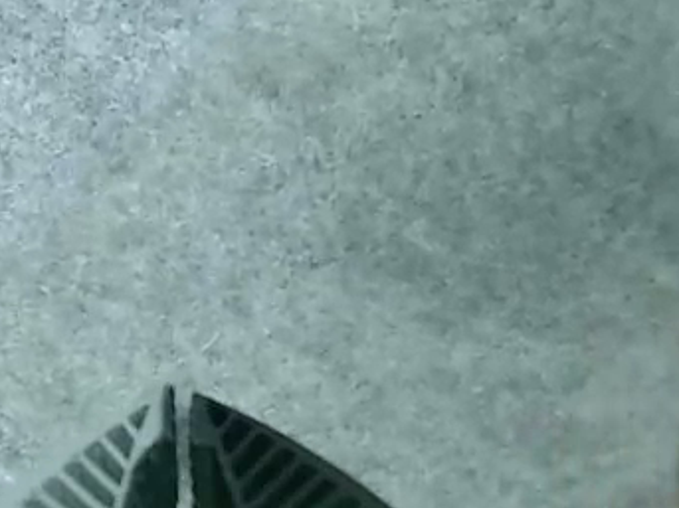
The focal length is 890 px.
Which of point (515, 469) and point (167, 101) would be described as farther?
point (515, 469)

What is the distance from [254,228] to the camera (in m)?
0.179

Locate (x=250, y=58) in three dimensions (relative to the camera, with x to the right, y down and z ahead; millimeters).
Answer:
(-17, -38, 171)

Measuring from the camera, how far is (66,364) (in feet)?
0.599

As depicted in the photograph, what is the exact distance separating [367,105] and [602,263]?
0.058 meters

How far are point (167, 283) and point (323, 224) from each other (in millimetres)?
34

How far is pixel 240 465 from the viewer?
113 mm

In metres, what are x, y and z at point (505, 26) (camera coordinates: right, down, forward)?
(0.031, -0.043, 0.174)

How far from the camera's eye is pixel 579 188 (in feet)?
0.603

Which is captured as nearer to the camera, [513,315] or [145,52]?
[145,52]

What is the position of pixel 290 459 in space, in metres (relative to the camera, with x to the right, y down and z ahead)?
(-0.006, 0.026, 0.113)

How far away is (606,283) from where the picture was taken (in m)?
0.190

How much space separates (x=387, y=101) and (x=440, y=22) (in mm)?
17

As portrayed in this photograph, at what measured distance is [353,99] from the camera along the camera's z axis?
175 mm

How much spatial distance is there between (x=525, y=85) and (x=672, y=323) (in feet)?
0.194

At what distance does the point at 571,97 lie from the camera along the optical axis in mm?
179

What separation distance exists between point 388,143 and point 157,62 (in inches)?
1.88

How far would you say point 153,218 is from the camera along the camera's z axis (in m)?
0.177

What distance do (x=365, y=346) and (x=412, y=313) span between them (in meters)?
0.012

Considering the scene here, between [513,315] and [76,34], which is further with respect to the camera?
[513,315]

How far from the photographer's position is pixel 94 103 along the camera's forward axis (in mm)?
170
